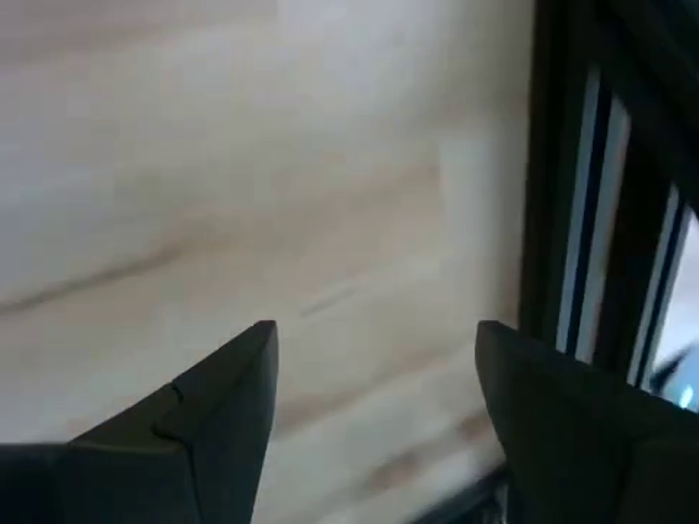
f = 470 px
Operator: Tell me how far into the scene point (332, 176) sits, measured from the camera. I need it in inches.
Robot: approximately 5.5in
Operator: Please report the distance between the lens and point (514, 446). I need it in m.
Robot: approximately 0.089m
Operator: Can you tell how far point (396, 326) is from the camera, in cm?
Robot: approximately 17.9cm
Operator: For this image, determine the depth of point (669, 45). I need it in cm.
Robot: approximately 11.6cm
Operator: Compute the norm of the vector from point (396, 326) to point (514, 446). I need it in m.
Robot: approximately 0.091m
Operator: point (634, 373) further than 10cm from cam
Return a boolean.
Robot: true
